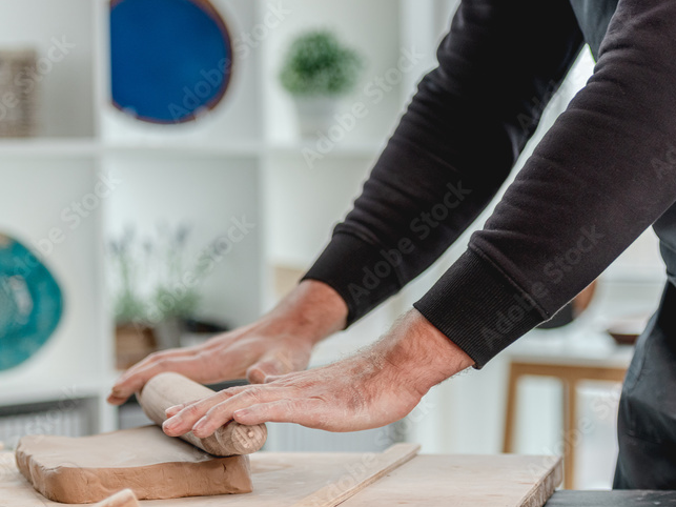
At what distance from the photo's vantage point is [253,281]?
2843 mm

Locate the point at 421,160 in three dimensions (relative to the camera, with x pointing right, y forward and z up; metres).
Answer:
(0.09, 1.22, 0.11)

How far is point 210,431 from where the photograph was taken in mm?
853

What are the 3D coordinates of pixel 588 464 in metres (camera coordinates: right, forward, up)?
(0.86, 3.68, -0.73)

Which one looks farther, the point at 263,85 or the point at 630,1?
the point at 263,85

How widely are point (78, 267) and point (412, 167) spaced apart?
1548 millimetres

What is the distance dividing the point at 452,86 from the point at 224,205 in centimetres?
169

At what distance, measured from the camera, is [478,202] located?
1.23m

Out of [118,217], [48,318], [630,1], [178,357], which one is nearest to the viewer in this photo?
[630,1]

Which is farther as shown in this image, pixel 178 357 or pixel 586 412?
pixel 586 412

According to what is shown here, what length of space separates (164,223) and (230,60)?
0.49 meters

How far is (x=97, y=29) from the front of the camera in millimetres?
2531

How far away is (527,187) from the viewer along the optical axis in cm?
83

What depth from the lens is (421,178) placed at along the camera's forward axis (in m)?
1.21

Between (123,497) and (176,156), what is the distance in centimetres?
214

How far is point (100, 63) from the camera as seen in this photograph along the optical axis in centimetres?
254

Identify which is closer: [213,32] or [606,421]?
[213,32]

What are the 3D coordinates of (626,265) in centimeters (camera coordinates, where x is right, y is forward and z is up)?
(82, 308, -4)

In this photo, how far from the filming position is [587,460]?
12.2 feet

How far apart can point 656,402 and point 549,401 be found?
2.47m

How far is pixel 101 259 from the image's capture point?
2.55m

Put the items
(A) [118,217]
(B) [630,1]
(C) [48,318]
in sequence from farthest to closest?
(A) [118,217]
(C) [48,318]
(B) [630,1]

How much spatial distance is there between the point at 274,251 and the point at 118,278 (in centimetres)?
65
